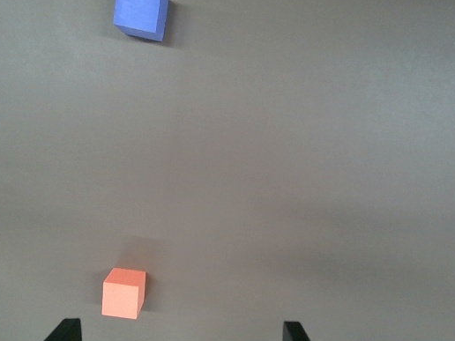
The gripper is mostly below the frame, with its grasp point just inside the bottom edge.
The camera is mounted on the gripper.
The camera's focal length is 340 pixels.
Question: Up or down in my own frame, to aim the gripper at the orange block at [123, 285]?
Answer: Down.

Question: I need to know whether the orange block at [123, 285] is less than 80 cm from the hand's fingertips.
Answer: Yes.

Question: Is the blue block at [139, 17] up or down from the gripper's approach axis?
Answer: Up.

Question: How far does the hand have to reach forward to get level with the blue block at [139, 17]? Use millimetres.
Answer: Approx. 333 mm.

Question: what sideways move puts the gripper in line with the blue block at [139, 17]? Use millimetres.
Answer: Left by 79 mm.

